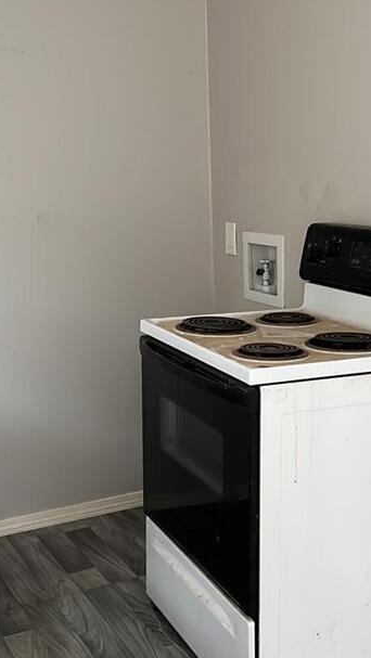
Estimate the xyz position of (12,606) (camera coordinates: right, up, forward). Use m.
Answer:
(-0.51, -0.82, 2.83)

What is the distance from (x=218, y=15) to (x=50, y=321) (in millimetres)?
1218

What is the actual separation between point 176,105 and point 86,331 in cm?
87

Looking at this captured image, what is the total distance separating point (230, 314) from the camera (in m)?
2.85

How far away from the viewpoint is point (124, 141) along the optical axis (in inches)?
133

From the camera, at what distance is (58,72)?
3251mm

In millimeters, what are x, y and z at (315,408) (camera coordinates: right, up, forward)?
(285, -175, 2084)

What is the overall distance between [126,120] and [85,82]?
0.19 m

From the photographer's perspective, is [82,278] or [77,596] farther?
[82,278]

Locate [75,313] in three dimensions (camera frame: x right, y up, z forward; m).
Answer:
(-0.39, 0.05, 3.39)

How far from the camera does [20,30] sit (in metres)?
3.18

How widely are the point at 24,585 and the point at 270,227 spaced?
4.57 feet

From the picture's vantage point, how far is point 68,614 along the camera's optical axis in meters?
2.76

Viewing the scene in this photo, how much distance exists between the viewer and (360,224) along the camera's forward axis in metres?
2.67

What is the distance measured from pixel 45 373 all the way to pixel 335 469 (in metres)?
1.51

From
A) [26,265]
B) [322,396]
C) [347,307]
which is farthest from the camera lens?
[26,265]

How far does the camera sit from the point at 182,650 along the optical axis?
252 cm

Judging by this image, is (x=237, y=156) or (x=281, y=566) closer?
(x=281, y=566)

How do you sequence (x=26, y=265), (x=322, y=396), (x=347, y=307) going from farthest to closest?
(x=26, y=265), (x=347, y=307), (x=322, y=396)

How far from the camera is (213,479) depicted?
2.27 metres

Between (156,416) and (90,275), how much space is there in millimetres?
925

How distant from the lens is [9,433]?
3364 mm
